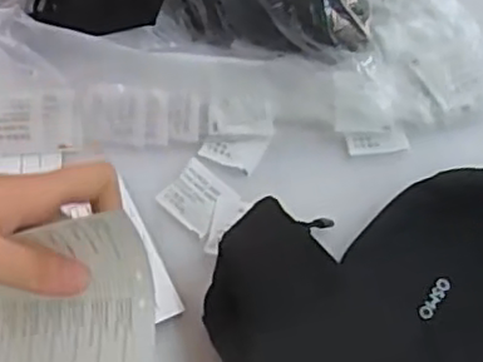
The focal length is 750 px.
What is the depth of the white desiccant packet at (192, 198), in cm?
46.5
